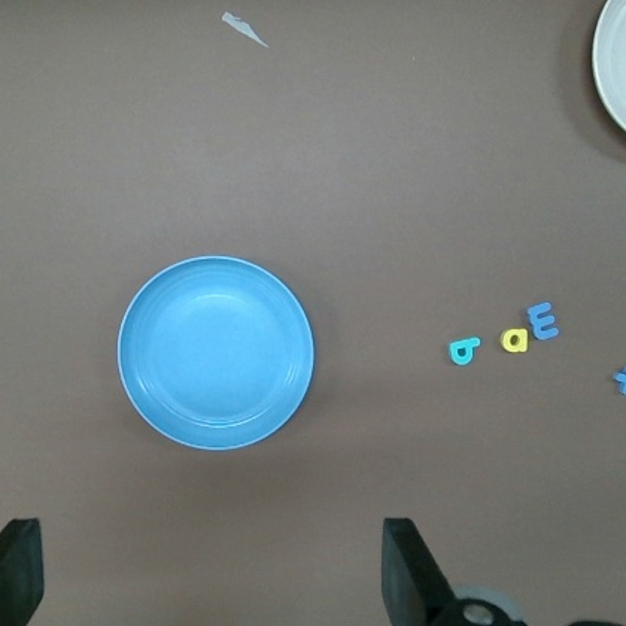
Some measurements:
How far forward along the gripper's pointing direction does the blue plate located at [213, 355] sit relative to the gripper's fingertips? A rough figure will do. 43 centimetres.
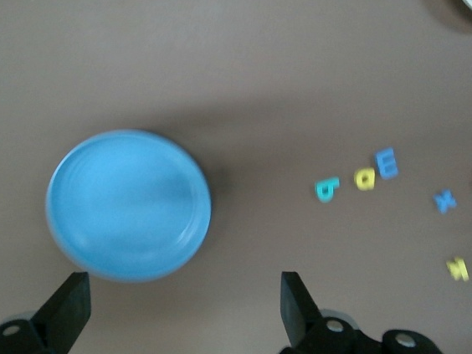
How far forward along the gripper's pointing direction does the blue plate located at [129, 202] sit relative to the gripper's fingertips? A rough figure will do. 25 centimetres.
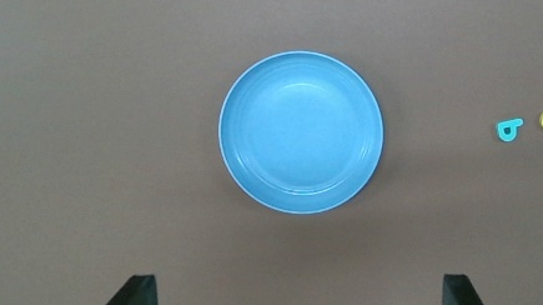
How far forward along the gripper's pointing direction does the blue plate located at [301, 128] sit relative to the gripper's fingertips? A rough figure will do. 43 centimetres.
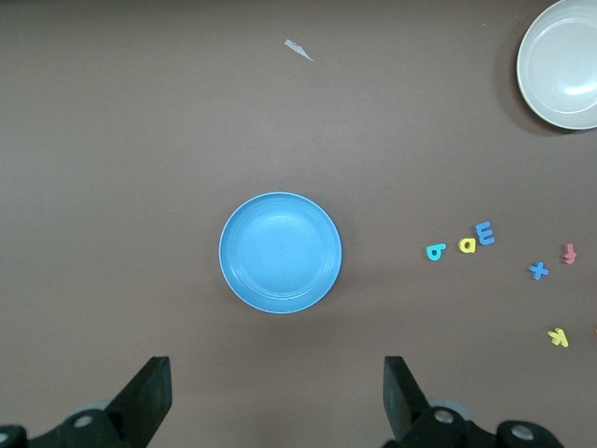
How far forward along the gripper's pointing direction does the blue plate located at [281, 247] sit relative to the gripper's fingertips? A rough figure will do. 43 centimetres.
